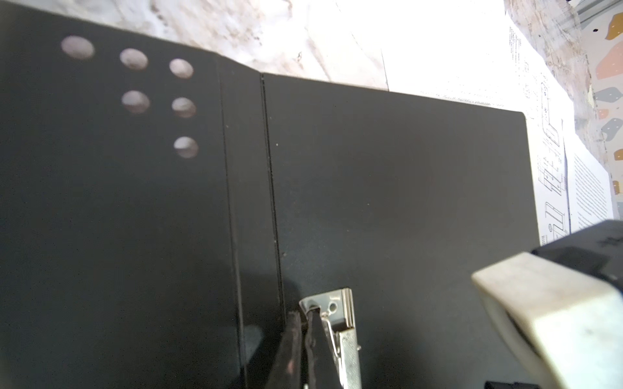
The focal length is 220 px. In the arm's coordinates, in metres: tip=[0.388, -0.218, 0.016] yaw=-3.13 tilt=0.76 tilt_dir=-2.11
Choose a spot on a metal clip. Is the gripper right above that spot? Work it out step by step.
Metal clip: at (334, 303)
Spot straight below the gripper: (302, 327)
Gap right in the picture ≈ 0.017 m
Gap up in the picture ≈ 0.008 m
Picture right, in the arm's axes = (cos(yaw), sin(yaw)) = (cos(-3.13), sin(-3.13)) = (-1.000, -0.012)
Picture up, in the arm's axes = (-sin(yaw), cos(yaw)) = (0.012, -1.000)
Move = gap right · picture right + gap up · picture up = 0.017 · (-1.000, -0.012) + 0.008 · (0.012, -1.000) = (-0.017, -0.008) m
Target = tip + move = (0.388, -0.218) + (-0.017, -0.008) = (0.371, -0.226) m
Length of the move = √((-0.017)² + (-0.008)²) = 0.019 m
Lined up (within 0.02 m)? 0.019 < 0.02, so yes
